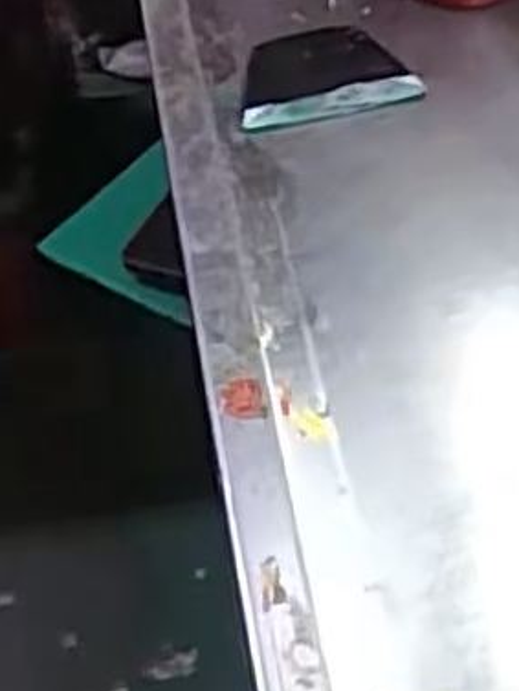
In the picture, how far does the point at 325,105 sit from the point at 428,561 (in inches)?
10.07

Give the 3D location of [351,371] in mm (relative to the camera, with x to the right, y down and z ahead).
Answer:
(36, 10, 482)

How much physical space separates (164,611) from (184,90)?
0.75 metres

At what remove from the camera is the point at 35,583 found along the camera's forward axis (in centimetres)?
126.4

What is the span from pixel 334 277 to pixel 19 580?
0.83m

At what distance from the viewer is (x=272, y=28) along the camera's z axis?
25.44 inches

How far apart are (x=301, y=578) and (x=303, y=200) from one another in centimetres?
20.1

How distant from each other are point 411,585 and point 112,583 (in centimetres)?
87.3

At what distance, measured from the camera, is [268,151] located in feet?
1.91

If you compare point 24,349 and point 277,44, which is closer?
point 277,44

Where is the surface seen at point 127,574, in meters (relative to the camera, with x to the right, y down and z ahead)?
(-0.131, 0.227, 1.259)

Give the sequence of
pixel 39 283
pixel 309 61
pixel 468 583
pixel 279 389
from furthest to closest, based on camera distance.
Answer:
pixel 39 283, pixel 309 61, pixel 279 389, pixel 468 583

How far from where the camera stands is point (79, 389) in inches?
49.22

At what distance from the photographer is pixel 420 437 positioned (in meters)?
0.46

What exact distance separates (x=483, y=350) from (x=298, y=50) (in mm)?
213

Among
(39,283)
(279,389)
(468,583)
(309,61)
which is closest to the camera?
(468,583)

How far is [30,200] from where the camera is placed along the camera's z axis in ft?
3.69

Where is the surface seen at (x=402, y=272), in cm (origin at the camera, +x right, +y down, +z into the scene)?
(6.1, -3.1, 52.1)

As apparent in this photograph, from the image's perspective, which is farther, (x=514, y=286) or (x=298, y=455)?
(x=514, y=286)

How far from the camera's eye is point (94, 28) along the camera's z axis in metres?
1.73

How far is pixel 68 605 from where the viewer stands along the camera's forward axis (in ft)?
4.13

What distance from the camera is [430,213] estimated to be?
1.798ft
